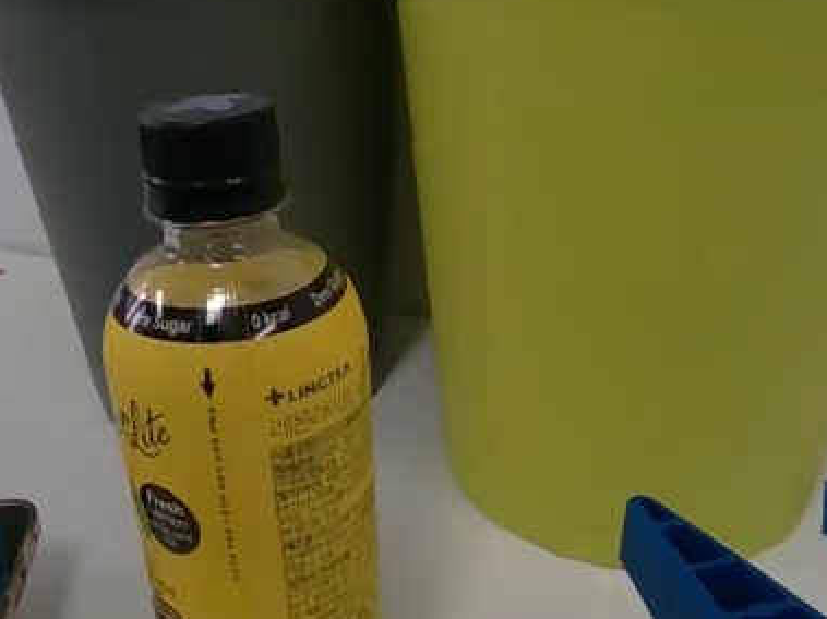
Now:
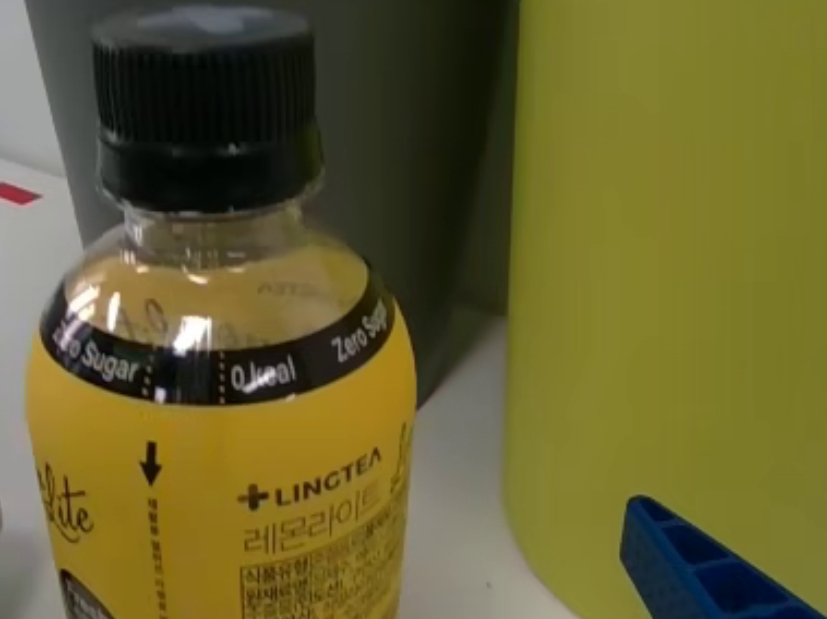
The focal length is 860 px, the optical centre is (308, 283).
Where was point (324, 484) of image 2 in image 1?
[317, 386]
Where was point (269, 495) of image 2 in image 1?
[284, 395]
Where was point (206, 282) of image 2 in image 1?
[223, 267]
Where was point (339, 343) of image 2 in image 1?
[314, 295]
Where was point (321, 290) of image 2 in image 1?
[298, 265]
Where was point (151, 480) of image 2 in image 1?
[209, 394]
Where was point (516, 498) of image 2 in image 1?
[457, 450]
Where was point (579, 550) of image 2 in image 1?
[510, 477]
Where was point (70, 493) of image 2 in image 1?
[152, 418]
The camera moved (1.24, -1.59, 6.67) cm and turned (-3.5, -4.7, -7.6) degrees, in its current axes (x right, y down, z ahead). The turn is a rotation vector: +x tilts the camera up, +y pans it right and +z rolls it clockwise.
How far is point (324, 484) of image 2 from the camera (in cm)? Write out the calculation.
In image 1: (317, 386)
Lens distortion: small
Corrected for the turn = (317, 386) rotated by (3.5, 4.7, 7.6) degrees = (377, 338)
Parallax in y = 338 − 484 = -146 px
Pixels from centre = 338 − 283 = 55 px
Depth = (focal length × move down − pixels from centre × move ahead) ÷ parallax = (860 × (-1.59) − 55 × 6.67) ÷ (-146) = (-1367.4 − 366.85) ÷ (-146) = -1734.25 ÷ (-146) = 11.9 cm
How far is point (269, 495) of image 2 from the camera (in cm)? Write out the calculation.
In image 1: (284, 395)
Lens distortion: small
Corrected for the turn = (284, 395) rotated by (3.5, 4.7, 7.6) degrees = (343, 343)
Parallax in y = 343 − 495 = -152 px
Pixels from centre = 343 − 283 = 60 px
Depth = (focal length × move down − pixels from centre × move ahead) ÷ parallax = (860 × (-1.59) − 60 × 6.67) ÷ (-152) = (-1367.4 − 400.2) ÷ (-152) = -1767.6 ÷ (-152) = 11.6 cm
